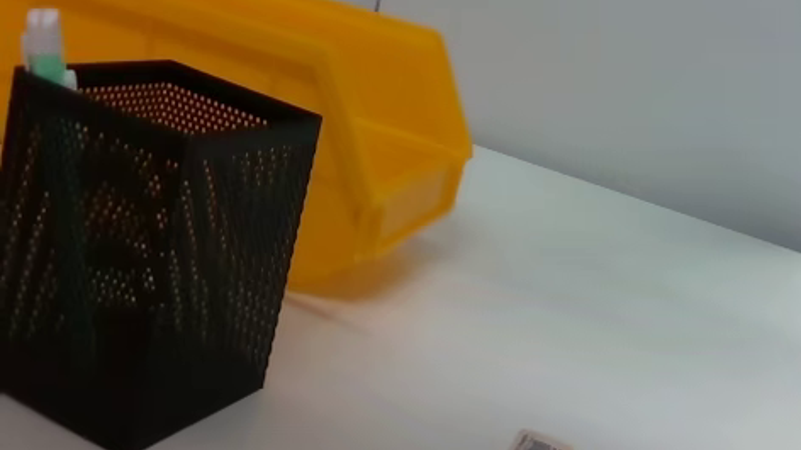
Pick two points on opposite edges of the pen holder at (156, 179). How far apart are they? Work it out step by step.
True span ≈ 13.9 cm
Opposite edges: (98, 444), (174, 63)
Span in pixels = √((174 - 98)² + (444 - 63)²) = 389 px
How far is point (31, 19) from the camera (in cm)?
32.7
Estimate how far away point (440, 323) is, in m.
0.50
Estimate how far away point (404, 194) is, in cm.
49.9
